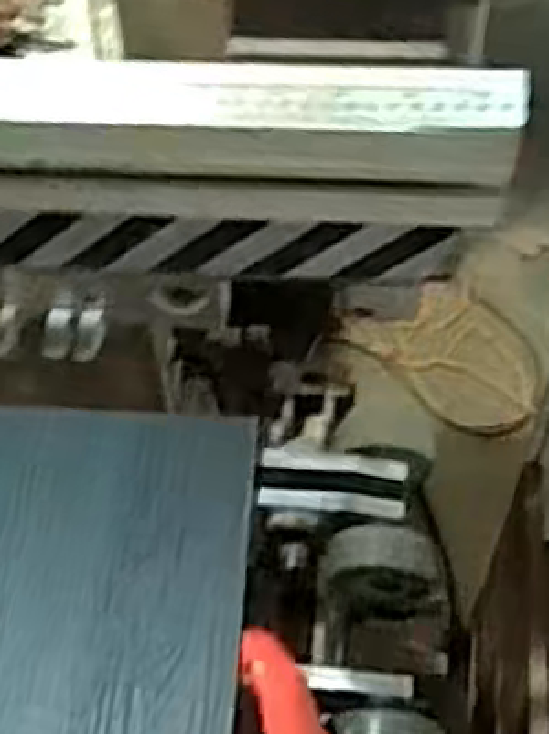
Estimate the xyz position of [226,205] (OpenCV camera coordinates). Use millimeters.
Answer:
(-25, -83, 577)

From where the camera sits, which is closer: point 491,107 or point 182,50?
point 491,107

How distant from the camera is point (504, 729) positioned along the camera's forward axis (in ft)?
3.83

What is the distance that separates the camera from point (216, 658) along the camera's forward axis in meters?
0.59

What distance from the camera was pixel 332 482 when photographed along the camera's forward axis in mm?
681

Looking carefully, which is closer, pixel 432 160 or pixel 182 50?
pixel 432 160

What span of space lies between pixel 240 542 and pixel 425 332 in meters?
1.21

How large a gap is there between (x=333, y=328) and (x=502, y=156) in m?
1.24

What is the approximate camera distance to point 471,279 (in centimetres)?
180.2

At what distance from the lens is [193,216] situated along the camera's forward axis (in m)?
0.59

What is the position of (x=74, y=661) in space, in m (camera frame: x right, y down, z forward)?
(-0.101, 0.146, 0.595)

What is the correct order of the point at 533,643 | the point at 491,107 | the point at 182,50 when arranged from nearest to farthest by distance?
the point at 491,107
the point at 182,50
the point at 533,643

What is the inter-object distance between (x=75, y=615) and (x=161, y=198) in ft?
0.72

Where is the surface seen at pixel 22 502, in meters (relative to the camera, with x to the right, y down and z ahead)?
(-0.140, 0.074, 0.643)

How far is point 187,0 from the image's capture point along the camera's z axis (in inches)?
23.10

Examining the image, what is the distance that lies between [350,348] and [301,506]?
1.11 m

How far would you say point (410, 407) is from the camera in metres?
1.69

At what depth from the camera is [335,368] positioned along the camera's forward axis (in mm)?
1746

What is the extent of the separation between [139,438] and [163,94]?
218 mm

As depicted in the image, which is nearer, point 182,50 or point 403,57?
point 403,57

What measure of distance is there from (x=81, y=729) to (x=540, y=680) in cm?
56.0

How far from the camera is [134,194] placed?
22.62 inches

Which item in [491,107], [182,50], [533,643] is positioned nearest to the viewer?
[491,107]
